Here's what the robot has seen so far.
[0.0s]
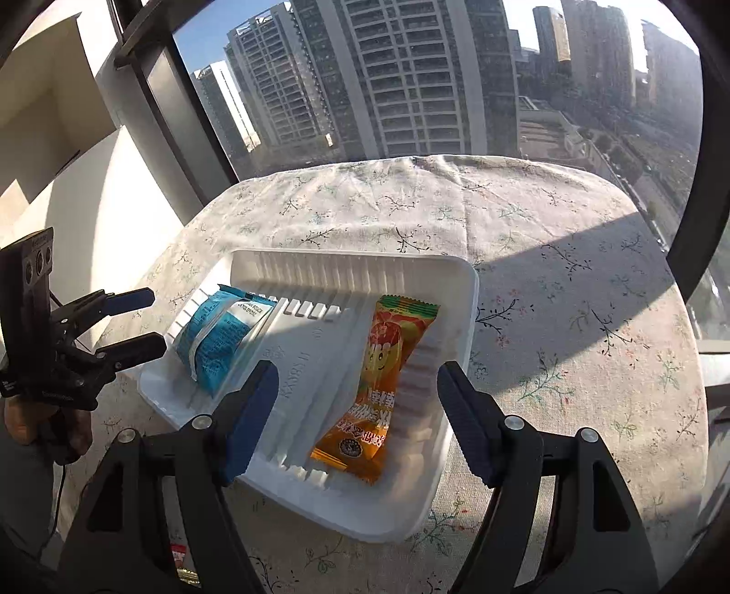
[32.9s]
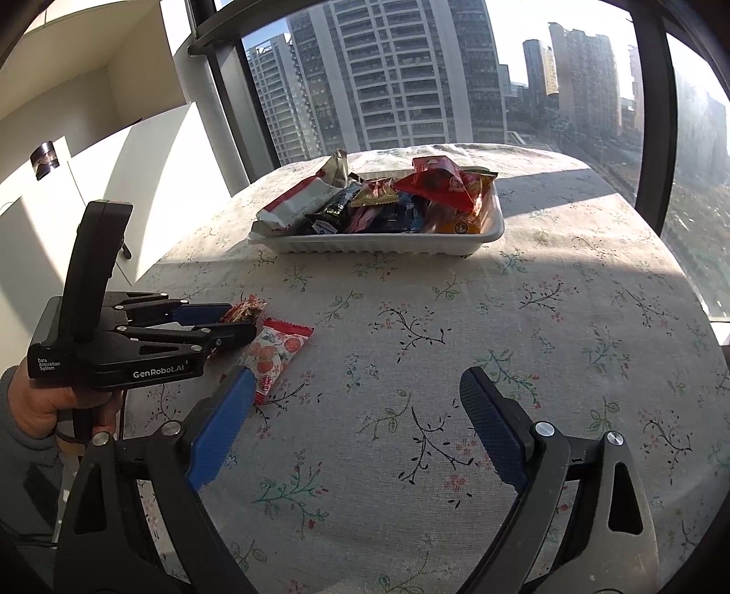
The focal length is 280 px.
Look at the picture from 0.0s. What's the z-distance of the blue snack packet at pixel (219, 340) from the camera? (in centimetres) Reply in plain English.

In camera coordinates, the blue snack packet at pixel (219, 340) has a depth of 22.1 cm.

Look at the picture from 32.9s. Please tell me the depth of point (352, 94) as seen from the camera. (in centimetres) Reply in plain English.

The camera is separated from point (352, 94) by 59.0 cm.

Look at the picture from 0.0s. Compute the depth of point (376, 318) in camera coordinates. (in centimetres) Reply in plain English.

Relative to the camera, point (376, 318) sits at a depth of 18.5 cm.

